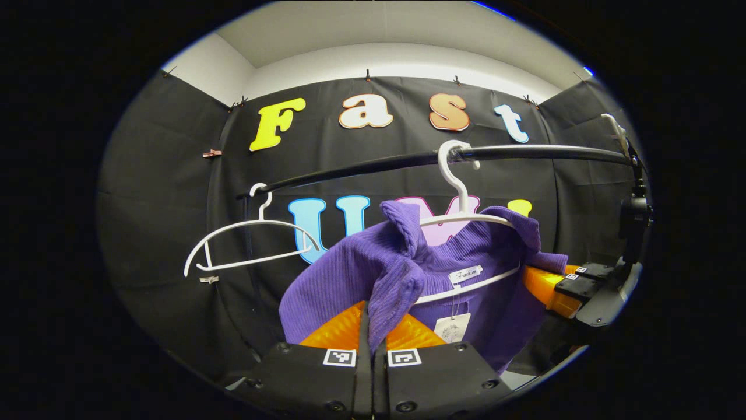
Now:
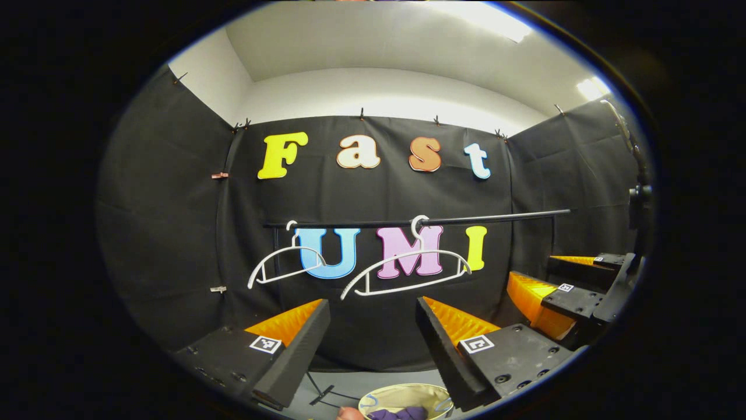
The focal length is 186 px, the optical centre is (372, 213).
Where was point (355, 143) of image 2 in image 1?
[361, 102]
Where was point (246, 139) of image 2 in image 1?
[242, 115]
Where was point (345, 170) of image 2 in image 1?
[350, 131]
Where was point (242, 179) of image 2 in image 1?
[234, 155]
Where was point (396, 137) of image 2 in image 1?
[411, 94]
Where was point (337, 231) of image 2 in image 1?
[339, 204]
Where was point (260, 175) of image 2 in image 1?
[252, 147]
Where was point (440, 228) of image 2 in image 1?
[477, 201]
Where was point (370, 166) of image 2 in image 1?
[381, 125]
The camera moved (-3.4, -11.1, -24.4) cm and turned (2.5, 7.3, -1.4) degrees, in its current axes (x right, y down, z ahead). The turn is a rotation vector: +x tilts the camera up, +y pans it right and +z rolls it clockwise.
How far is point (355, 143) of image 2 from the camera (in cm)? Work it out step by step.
In image 1: (361, 102)
Lens distortion: too large to triangulate
Estimated depth ≈ 101.4 cm
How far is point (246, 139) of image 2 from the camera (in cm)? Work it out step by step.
In image 1: (242, 115)
Lens distortion: too large to triangulate
Estimated depth ≈ 93.8 cm
